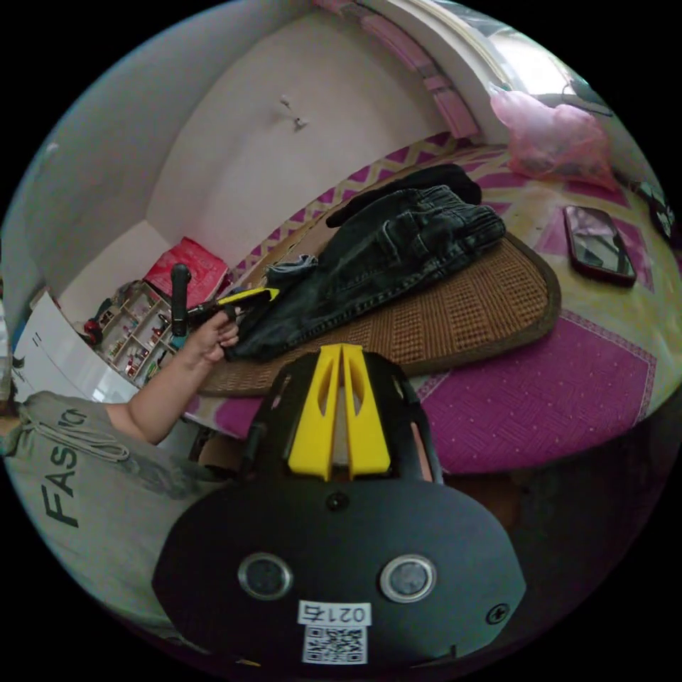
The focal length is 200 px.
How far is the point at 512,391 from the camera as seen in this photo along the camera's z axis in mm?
127

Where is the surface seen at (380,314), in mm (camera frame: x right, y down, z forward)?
(49, -43, 264)

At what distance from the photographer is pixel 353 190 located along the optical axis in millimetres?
1585

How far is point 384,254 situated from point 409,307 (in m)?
0.120

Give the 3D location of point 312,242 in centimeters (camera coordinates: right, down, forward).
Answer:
(-15.2, -51.6, 91.7)

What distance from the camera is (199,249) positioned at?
2.333 metres

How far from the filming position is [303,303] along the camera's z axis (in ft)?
1.380

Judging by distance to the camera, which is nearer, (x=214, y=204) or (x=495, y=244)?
(x=495, y=244)

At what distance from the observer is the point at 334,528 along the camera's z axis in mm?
38

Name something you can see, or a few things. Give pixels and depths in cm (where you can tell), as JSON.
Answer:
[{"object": "phone", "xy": [597, 245]}, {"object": "gathered waistband", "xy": [482, 221], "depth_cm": 19.5}, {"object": "pink bag", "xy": [554, 138]}]

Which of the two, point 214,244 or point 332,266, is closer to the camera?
point 332,266

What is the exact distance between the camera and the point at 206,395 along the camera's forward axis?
506 millimetres

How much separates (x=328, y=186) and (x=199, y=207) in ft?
5.732

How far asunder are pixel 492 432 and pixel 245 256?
3.047 m

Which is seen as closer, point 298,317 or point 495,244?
point 495,244

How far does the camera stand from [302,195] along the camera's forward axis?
170.2 centimetres

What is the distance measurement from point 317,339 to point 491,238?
0.958ft

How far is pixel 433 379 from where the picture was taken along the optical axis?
0.584 feet
